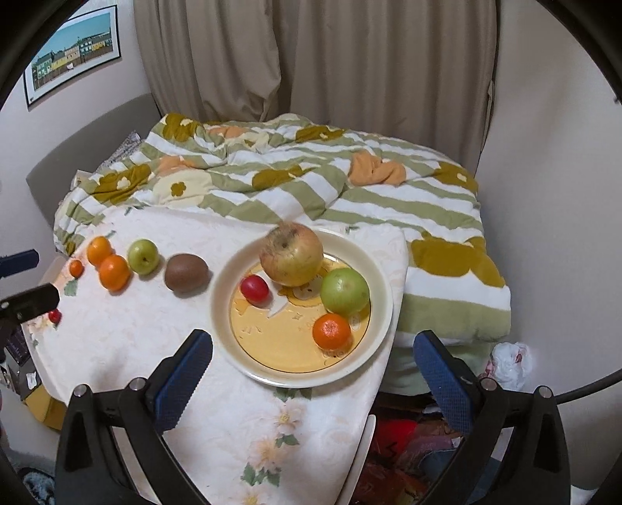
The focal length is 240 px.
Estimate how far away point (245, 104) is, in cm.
114.9
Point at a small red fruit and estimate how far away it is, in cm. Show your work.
Pixel: (253, 286)
Edge pixels: (245, 278), (265, 301)
Size in the image = sqrt((265 - 245)**2 + (301 - 278)**2) = 30 px
True size ~ 3.5 cm
Depth = focal length * true size / size in the image = 240 * 3.5 / 30 = 28.0 cm
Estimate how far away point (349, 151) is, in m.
0.901
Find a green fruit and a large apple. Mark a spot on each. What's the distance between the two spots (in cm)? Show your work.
Green fruit: pixel (344, 293), depth ~ 23.1 cm
Large apple: pixel (292, 251), depth ~ 24.3 cm
Difference across the image ~ 6.7 cm
Depth difference = 24.3 - 23.1 = 1.2 cm
Total distance = sqrt(difference across the image**2 + depth difference**2) = sqrt(6.7**2 + 1.2**2) = 6.8 cm
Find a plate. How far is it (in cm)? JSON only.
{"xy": [338, 246], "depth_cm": 30.5}
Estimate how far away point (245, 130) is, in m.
1.029
